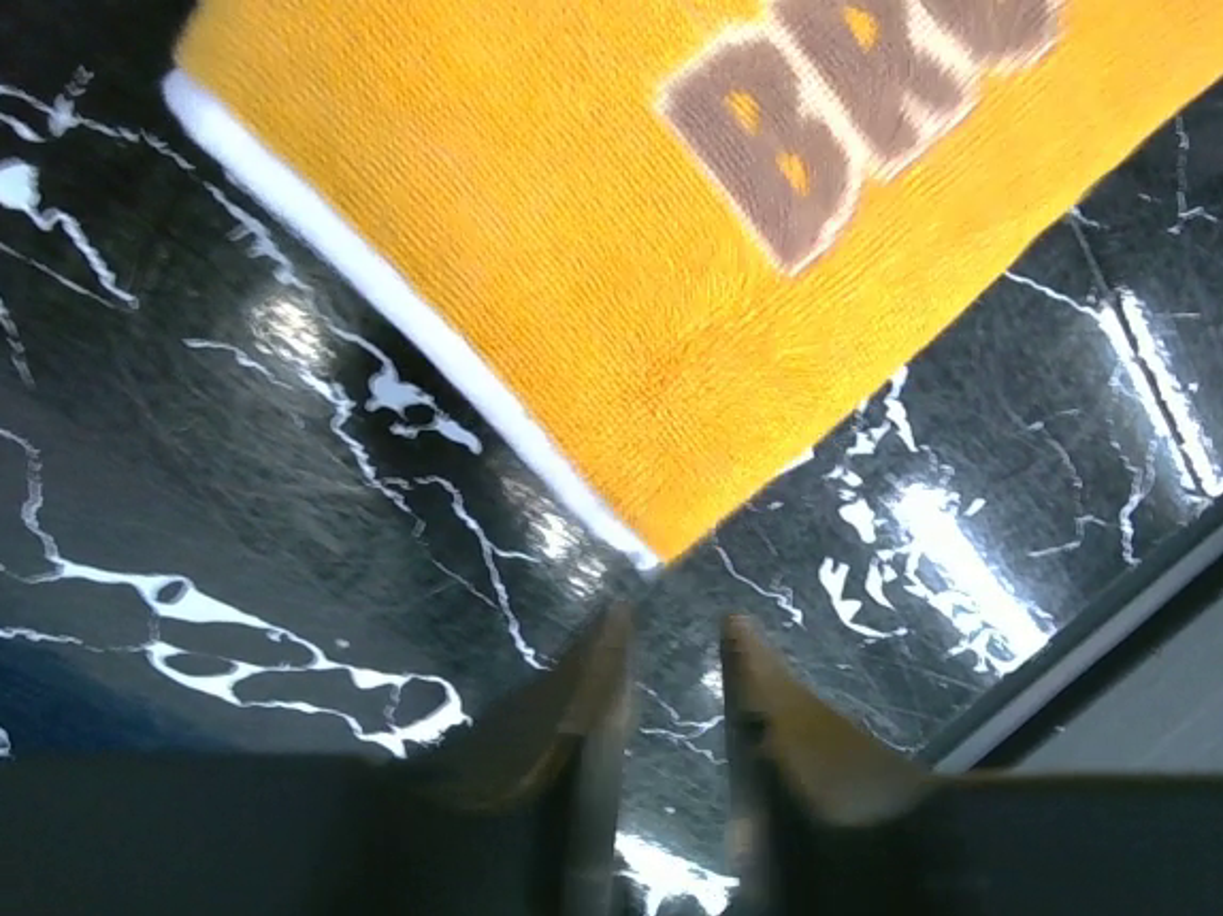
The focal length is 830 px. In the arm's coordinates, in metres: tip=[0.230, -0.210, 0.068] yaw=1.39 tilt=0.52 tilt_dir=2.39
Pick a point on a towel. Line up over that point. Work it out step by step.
Towel: pixel (789, 203)
Where the gripper would land: (605, 501)
Offset right in the picture ~ 0.028 m
Offset up in the picture ~ 0.069 m
Picture right, in the arm's axes = (cos(yaw), sin(yaw)) = (cos(1.39), sin(1.39)) = (0.180, 0.984)
Picture up, in the arm's axes = (-sin(yaw), cos(yaw)) = (-0.984, 0.180)
Move = offset right * picture right + offset up * picture up = 0.028 * (0.180, 0.984) + 0.069 * (-0.984, 0.180) = (-0.063, 0.040) m
Target = tip + move = (0.230, -0.210) + (-0.063, 0.040) = (0.167, -0.170) m
Length of the move = sqrt((-0.063)**2 + 0.040**2) = 0.075 m
Already lined up (within 0.02 m)? 0.075 >= 0.02, so no
